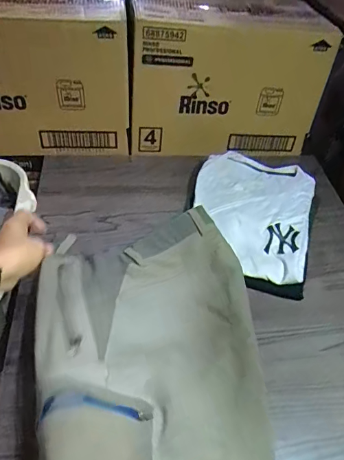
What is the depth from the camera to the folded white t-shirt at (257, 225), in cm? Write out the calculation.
Edges: (251, 157), (251, 289)
Physical size parallel to the image plane: about 24.2 cm
Size in pixels = 289 - 157 = 132 px
Focal length: about 410 px
Distance = focal length * physical size / size in pixels = 410 * 24.2 / 132 = 75.2 cm
